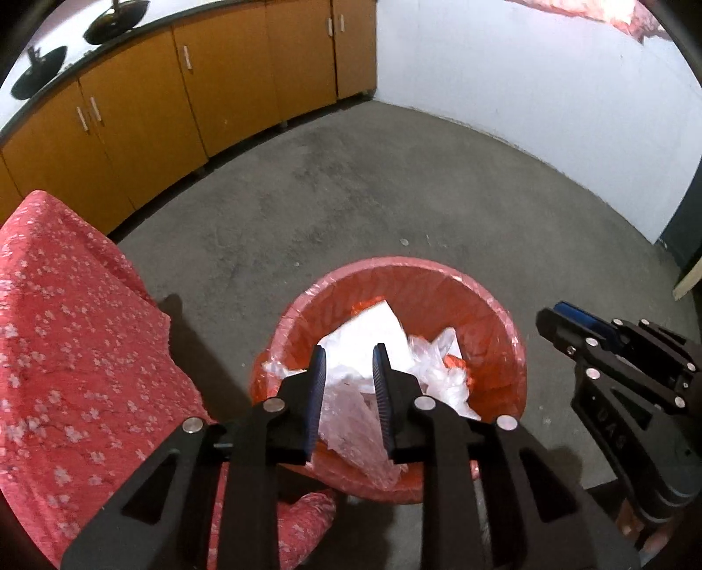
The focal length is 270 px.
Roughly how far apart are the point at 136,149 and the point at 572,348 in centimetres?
117.7

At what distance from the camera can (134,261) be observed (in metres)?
0.733

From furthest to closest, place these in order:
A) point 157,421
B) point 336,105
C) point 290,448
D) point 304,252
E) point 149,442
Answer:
point 336,105 → point 304,252 → point 157,421 → point 149,442 → point 290,448

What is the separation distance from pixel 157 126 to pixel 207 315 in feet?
2.462

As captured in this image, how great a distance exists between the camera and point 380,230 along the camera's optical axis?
738mm

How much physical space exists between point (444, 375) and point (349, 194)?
70.4 cm

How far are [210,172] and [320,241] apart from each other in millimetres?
721

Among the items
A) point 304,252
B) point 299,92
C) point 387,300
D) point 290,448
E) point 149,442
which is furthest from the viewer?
point 299,92

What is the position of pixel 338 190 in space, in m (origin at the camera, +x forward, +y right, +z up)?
(0.855, -0.039, 0.312)

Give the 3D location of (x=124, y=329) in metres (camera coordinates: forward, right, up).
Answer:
(0.262, -0.300, -0.059)

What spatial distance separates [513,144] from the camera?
1.087m

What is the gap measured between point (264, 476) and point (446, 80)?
1633 millimetres

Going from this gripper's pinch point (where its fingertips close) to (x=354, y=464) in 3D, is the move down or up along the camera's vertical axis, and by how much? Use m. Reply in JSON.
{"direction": "down", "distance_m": 0.129}

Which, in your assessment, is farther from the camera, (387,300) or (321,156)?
(321,156)

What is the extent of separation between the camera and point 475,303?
1.000ft

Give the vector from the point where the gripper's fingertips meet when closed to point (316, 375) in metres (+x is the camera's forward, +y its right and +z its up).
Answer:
(-0.028, -0.013, -0.001)

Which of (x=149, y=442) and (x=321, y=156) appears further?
(x=321, y=156)

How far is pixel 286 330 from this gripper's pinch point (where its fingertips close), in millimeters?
163

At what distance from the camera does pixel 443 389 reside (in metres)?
0.250

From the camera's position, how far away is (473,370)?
0.310 metres

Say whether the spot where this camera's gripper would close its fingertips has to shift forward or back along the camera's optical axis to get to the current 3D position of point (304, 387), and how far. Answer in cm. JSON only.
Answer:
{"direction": "back", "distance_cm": 3.6}

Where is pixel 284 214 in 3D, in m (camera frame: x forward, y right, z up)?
(0.797, -0.203, 0.217)

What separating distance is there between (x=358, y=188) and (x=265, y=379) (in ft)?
2.441

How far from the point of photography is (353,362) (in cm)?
26.5

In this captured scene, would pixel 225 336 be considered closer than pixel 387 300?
No

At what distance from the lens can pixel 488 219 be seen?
0.755 meters

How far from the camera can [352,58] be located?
1.111 m
